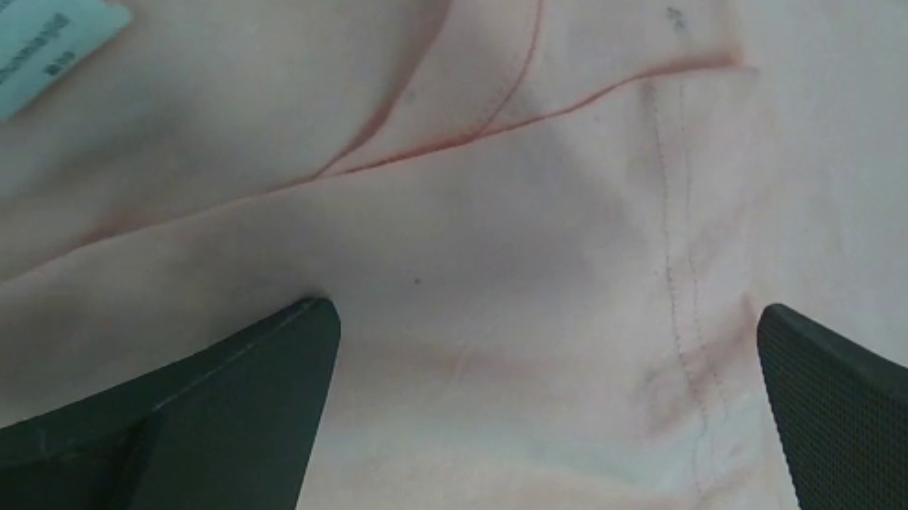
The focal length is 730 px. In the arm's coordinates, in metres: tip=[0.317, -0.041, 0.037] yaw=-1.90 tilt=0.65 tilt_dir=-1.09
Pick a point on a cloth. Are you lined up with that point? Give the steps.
Cloth: pixel (558, 78)
Spot straight below the gripper: (496, 275)
Gap right in the image ≈ 0.015 m
Gap up in the image ≈ 0.044 m
Image right, in the arm's axes = (cos(yaw), sin(yaw)) = (cos(-1.90), sin(-1.90)) = (-0.323, -0.946)
Image up, in the arm's axes = (-sin(yaw), cos(yaw)) = (0.946, -0.323)
Move = gap right × image right + gap up × image up = 0.015 × (-0.323, -0.946) + 0.044 × (0.946, -0.323) = (0.037, -0.028) m
Target = tip + move = (0.317, -0.041) + (0.037, -0.028) = (0.354, -0.069) m
Length of the move = √(0.037² + (-0.028)²) = 0.046 m
Lined up (within 0.02 m)? 0.046 ≥ 0.02, so no
